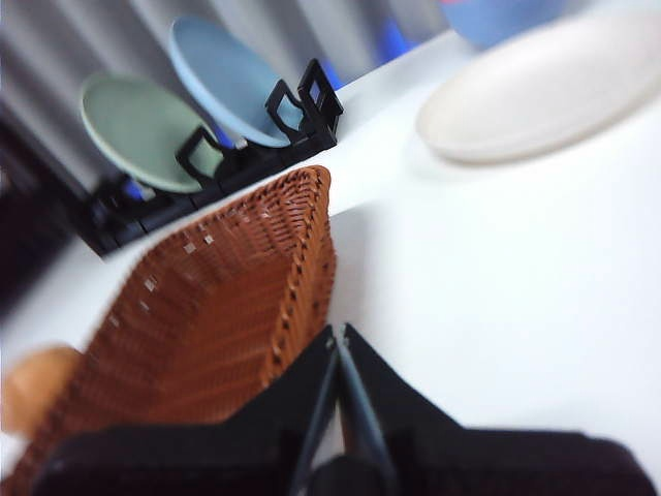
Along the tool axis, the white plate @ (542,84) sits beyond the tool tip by 33cm.
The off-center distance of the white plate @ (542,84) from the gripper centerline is 19cm right.
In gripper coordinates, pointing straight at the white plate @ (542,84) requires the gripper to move up.
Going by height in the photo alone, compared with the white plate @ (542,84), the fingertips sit lower.
